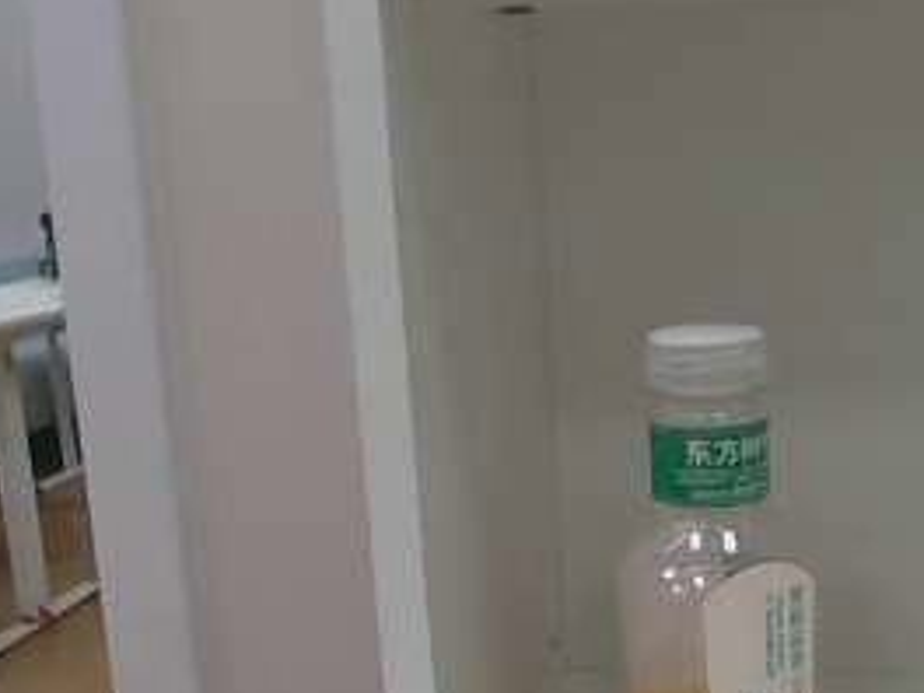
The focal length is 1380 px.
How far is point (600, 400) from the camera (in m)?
0.684
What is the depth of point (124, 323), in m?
0.722
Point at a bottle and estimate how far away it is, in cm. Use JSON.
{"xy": [719, 614], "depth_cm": 45.1}
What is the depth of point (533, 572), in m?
0.641
